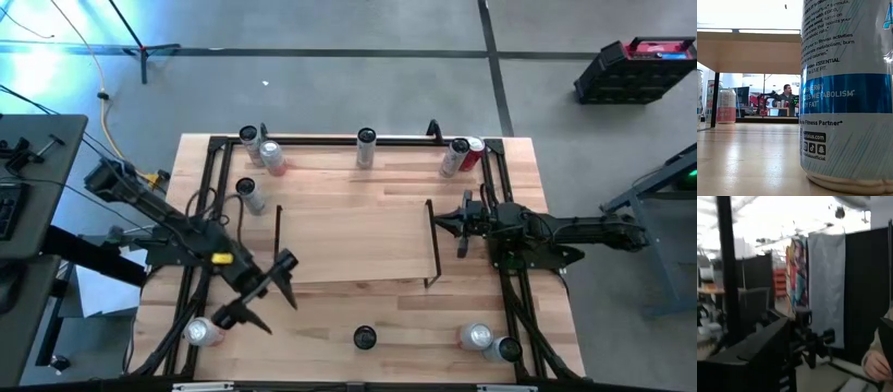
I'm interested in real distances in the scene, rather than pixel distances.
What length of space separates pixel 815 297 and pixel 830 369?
3.183 feet

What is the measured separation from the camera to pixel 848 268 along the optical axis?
213.7cm

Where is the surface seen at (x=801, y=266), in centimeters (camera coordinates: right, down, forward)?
(10.4, -38.5, 254.4)

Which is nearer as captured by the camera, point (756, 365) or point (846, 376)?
point (756, 365)

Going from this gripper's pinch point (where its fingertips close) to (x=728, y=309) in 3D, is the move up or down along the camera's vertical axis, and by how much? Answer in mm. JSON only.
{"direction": "down", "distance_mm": 33}

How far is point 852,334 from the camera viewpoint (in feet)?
7.133

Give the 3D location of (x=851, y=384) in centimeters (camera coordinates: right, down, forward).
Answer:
(29.2, 46.4, 86.8)

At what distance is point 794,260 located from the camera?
265.6cm

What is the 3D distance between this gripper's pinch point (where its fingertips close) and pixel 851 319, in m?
2.196

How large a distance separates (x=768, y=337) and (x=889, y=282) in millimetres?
1947

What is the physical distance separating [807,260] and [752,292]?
3.074 ft

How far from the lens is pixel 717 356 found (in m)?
0.065

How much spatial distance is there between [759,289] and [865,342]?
4.545ft

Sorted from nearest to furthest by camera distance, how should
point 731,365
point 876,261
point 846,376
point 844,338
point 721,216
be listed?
point 731,365 → point 721,216 → point 876,261 → point 846,376 → point 844,338

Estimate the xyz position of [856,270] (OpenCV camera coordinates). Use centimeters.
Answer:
(74.3, -28.6, 204.7)

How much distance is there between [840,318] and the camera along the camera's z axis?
2288 mm

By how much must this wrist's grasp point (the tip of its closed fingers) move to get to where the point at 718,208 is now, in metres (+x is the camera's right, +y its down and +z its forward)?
(-0.262, -0.289, 0.484)

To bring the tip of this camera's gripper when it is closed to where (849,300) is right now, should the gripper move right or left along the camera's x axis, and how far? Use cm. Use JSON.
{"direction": "right", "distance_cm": 66.3}

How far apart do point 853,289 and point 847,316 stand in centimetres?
35.1

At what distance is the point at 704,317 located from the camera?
162.1 centimetres

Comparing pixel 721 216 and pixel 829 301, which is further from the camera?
pixel 829 301

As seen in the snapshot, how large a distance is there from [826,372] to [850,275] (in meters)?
1.268

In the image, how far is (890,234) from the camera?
1.710 metres

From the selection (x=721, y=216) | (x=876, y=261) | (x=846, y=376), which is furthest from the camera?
(x=846, y=376)

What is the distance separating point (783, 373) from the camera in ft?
2.465

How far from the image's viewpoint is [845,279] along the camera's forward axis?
2202 mm

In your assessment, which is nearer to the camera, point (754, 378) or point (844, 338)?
point (754, 378)
